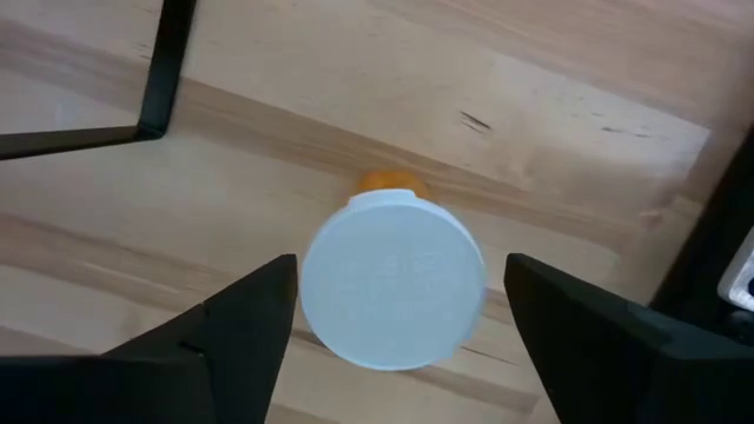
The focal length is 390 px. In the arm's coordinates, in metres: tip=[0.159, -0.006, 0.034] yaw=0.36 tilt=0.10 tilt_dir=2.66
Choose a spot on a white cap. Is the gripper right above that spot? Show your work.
White cap: at (392, 280)
Spot straight below the gripper: (412, 275)
Error right in the image ≈ -0.005 m
Error up in the image ≈ 0.008 m
Image right, in the arm's axes = (cos(yaw), sin(yaw)) = (cos(0.36), sin(0.36)) = (0.936, 0.352)
Image up, in the arm's axes = (-sin(yaw), cos(yaw)) = (-0.352, 0.936)
Move = error right * image right + error up * image up = -0.005 * (0.936, 0.352) + 0.008 * (-0.352, 0.936) = (-0.007, 0.006) m
Target = tip + move = (0.159, -0.006) + (-0.007, 0.006) = (0.152, 0.000) m
Distance to move = sqrt((-0.007)^2 + 0.006^2) = 0.009 m
Lined up (within 0.02 m)? 0.009 < 0.02, so yes
